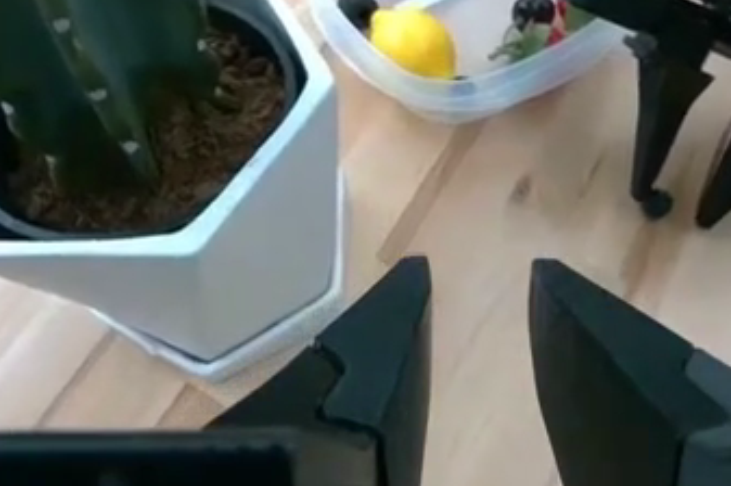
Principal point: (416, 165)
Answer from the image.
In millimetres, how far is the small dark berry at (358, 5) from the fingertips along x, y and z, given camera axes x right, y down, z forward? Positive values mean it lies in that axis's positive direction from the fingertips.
(-45, -115, 313)

